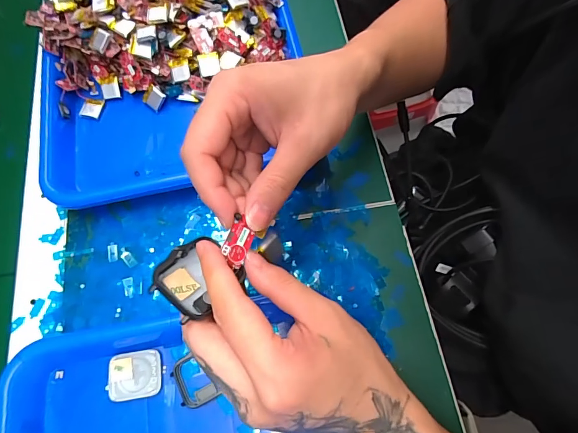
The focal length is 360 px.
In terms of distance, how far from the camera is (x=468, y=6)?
291 mm

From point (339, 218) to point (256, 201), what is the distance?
5.59 inches

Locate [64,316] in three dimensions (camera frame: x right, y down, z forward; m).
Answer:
(-0.185, 0.082, 0.295)

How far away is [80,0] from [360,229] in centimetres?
36.0

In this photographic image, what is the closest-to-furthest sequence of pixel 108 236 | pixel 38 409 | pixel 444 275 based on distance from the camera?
pixel 38 409 → pixel 108 236 → pixel 444 275

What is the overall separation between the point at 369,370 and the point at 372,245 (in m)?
0.146

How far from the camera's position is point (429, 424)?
19.1 cm

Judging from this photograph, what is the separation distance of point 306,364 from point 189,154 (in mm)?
120

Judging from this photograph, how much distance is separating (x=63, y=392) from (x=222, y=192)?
0.219 m

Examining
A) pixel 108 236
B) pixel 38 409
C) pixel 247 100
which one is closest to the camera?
pixel 247 100

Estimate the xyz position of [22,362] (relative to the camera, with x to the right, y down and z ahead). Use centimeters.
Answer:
(-19.2, 10.5, 25.7)

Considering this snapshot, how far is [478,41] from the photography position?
298 mm

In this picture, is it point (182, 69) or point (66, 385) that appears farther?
point (182, 69)

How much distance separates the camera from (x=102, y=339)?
26.5 centimetres

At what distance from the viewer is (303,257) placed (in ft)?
1.008

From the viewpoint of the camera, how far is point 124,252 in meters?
0.314

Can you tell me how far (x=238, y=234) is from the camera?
0.202 metres

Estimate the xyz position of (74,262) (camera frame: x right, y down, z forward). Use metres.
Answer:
(-0.187, 0.040, 0.313)

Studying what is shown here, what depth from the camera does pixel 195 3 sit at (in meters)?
0.336

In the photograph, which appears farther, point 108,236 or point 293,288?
point 108,236

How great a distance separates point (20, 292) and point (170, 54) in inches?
9.94

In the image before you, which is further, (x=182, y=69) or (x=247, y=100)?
(x=182, y=69)

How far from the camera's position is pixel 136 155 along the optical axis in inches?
13.38
